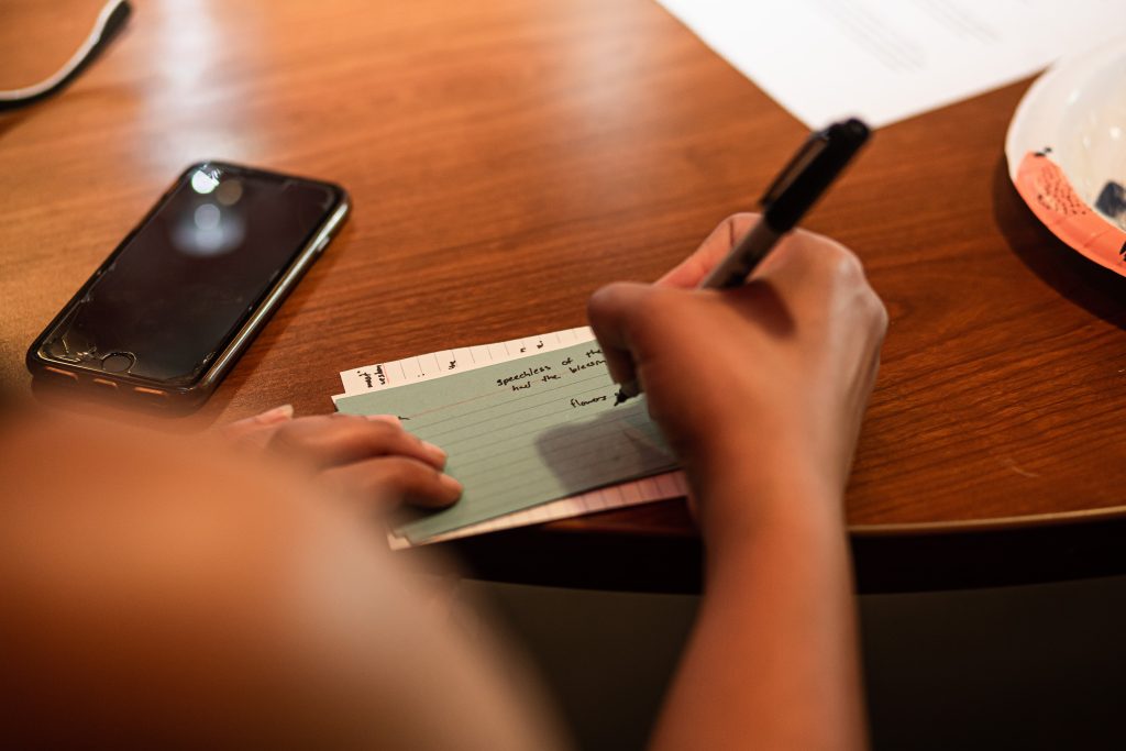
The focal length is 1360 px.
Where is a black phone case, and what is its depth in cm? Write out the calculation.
Pixel: (224, 348)
Endpoints: (37, 384), (348, 203)
Span in pixels = √((348 − 37)² + (384 − 203)²) = 360 px
Real span ≈ 13.8 cm
Depth = focal length × real span / span in pixels = 1360 × 13.8 / 360 = 52.1 cm
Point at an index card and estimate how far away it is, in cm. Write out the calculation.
Pixel: (522, 433)
Endpoints: (340, 410), (658, 430)
Span in pixels = √((658 − 340)² + (430 − 410)²) = 319 px
Real span ≈ 11.9 cm
Depth = focal length × real span / span in pixels = 1360 × 11.9 / 319 = 50.7 cm
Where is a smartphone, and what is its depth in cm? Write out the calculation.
Pixel: (189, 286)
Endpoints: (61, 383), (320, 180)
Span in pixels = √((320 − 61)² + (383 − 180)²) = 329 px
Real span ≈ 13.3 cm
Depth = focal length × real span / span in pixels = 1360 × 13.3 / 329 = 55.0 cm
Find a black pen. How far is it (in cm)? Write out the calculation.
Pixel: (783, 207)
Endpoints: (618, 404), (857, 120)
Span in pixels = √((857 − 618)² + (404 − 120)²) = 371 px
Real span ≈ 12.3 cm
Depth = focal length × real span / span in pixels = 1360 × 12.3 / 371 = 45.1 cm
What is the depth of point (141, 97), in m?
0.668
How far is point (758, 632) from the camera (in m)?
0.421
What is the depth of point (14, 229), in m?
0.596
